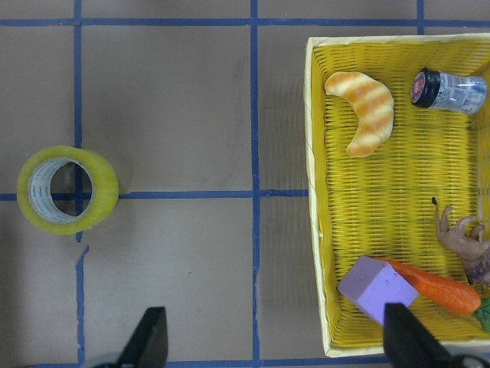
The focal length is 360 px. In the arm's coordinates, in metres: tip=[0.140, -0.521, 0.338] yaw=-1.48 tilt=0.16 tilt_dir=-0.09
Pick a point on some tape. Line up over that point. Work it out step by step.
Tape: at (34, 199)
Where the gripper would land: (251, 240)
Gap right in the image ≈ -0.273 m
Gap up in the image ≈ 0.062 m
Image right, in the arm's axes = (cos(yaw), sin(yaw)) = (cos(-1.48), sin(-1.48)) = (0.091, -0.996)
Image up, in the arm's axes = (-sin(yaw), cos(yaw)) = (0.996, 0.091)
Move = gap right × image right + gap up × image up = -0.273 × (0.091, -0.996) + 0.062 × (0.996, 0.091) = (0.037, 0.278) m
Goal = tip + move = (0.140, -0.521) + (0.037, 0.278) = (0.177, -0.243) m
Distance to move = √(0.037² + 0.278²) = 0.280 m
Already lined up (within 0.02 m)? 0.280 ≥ 0.02, so no
